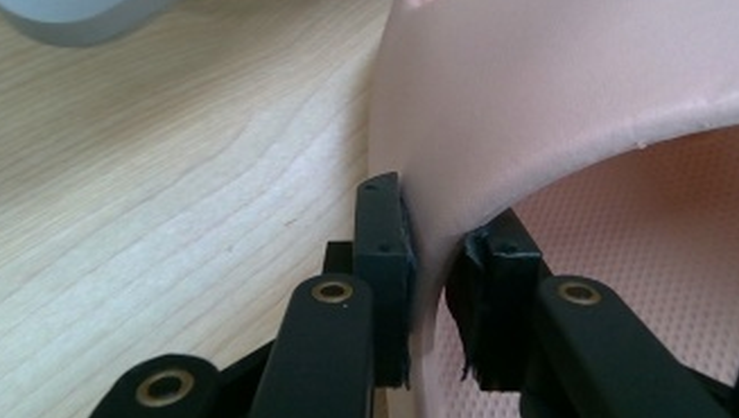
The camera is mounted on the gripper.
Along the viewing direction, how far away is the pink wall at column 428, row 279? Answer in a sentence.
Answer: The photo places the pink wall at column 428, row 279 at a depth of 0.090 meters.
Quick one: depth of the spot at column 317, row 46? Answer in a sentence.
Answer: The spot at column 317, row 46 has a depth from the camera of 0.174 meters.
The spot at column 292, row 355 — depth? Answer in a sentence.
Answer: The distance from the camera to the spot at column 292, row 355 is 0.061 meters.
